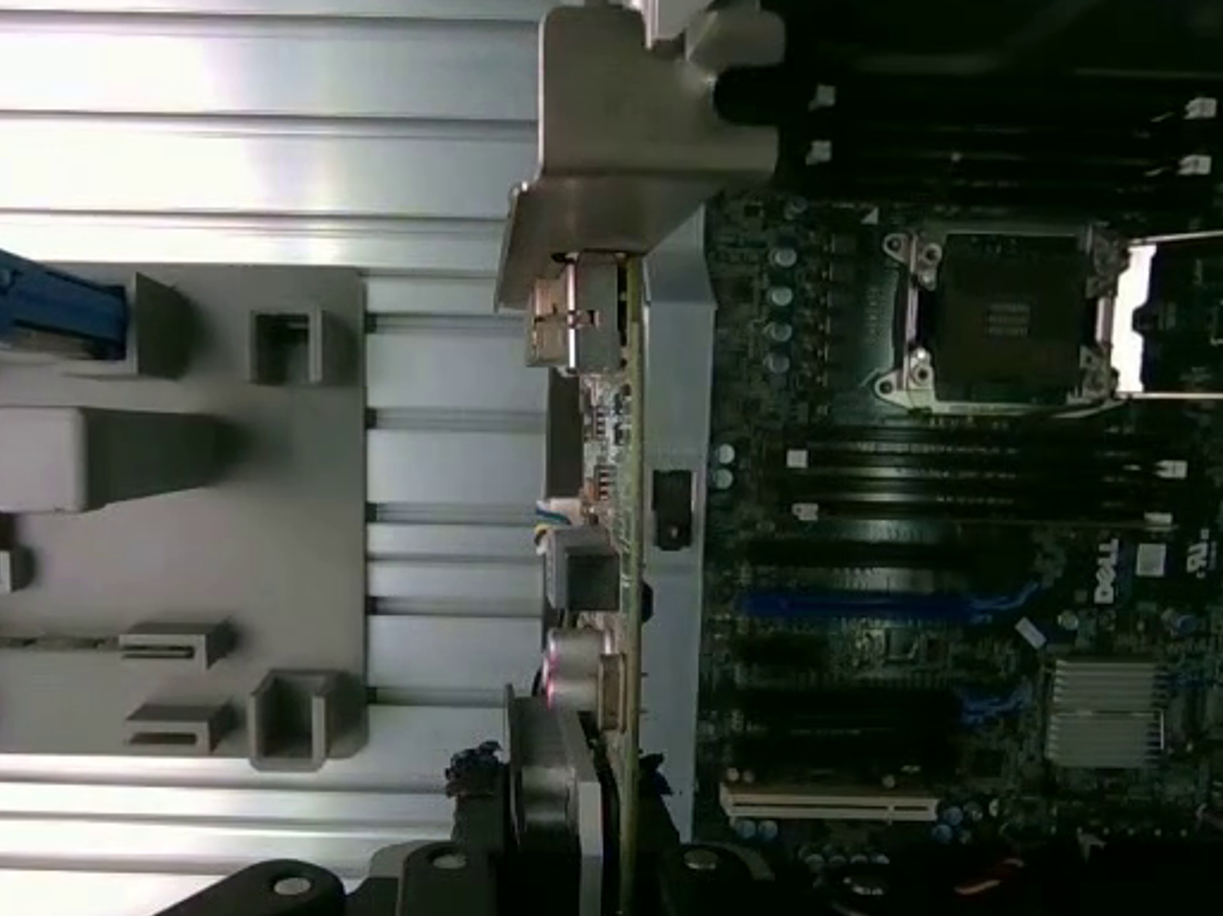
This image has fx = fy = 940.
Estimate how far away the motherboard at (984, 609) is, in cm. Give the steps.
Physical span ≈ 25.8 cm
Edge pixels: (984, 215), (984, 848)
Apparent span = 848 − 215 = 633 px
Distance from the camera = focal length × physical span / apparent span = 940 × 25.8 / 633 = 38.3 cm
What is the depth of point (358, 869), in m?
0.412
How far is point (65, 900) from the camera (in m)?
0.415
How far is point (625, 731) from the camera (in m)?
0.128
